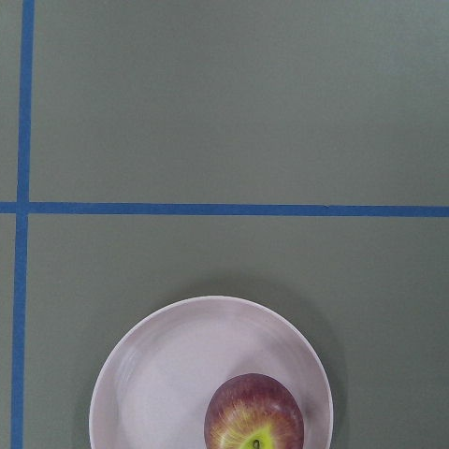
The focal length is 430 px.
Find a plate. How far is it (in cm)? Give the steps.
Location: (160, 378)
Edge pixels: (100, 372), (325, 372)
Apparent size = 325 - 100 = 225 px
Actual size ~ 18.5 cm
Depth = focal length * actual size / apparent size = 430 * 18.5 / 225 = 35.4 cm
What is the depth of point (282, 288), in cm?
39.2
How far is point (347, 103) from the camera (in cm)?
40.4
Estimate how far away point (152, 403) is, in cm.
37.4
